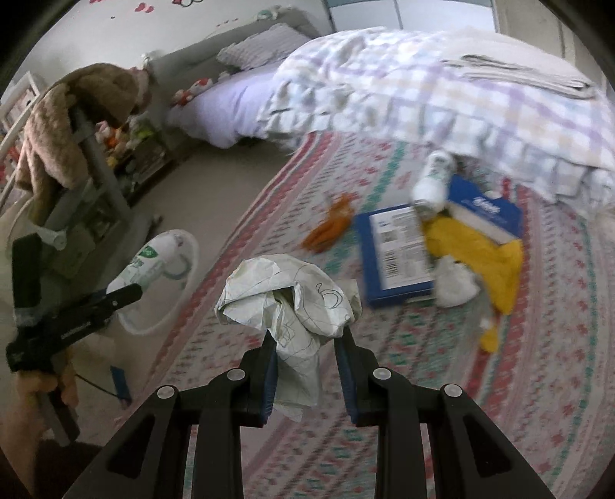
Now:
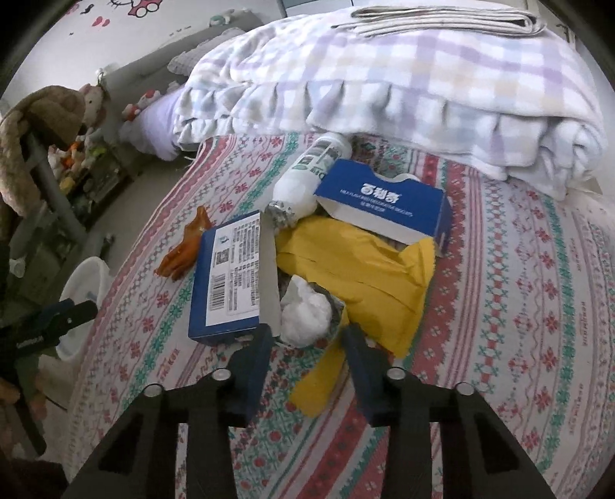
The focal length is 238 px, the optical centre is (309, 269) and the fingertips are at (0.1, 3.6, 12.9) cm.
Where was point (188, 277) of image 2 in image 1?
[332, 252]
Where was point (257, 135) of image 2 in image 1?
[367, 137]
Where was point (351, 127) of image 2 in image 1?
[461, 150]
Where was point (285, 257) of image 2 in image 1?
[430, 242]
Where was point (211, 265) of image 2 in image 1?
[376, 242]
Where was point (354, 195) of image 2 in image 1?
[471, 204]
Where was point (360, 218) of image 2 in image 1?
[473, 221]
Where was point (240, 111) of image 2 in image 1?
[357, 114]
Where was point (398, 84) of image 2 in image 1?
[495, 125]
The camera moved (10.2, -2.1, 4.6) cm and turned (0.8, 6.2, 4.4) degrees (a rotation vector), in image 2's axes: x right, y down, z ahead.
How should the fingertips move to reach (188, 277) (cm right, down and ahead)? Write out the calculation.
Match in image 1: (332, 252)
Lens distortion: too large to triangulate
Estimated depth ~ 18.8 cm
Right of the camera ~ -10.6 cm
Down from the camera ~ 0.6 cm
Offset = (right, down, depth) - fingertips = (-10.6, 0.6, 18.8) - (0.1, 3.6, 12.9) = (-10.7, -3.0, 5.9) cm
Would closing now pinch that exact spot? no
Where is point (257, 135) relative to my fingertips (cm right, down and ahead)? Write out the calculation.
Match in image 1: (367, 137)
Lens distortion: too large to triangulate
Estimated depth ~ 27.0 cm
Right of the camera ~ -6.8 cm
Down from the camera ~ -17.6 cm
Offset = (right, down, depth) - fingertips = (-6.8, -17.6, 27.0) - (0.1, 3.6, 12.9) = (-6.9, -21.2, 14.1) cm
Would closing now pinch that exact spot? no
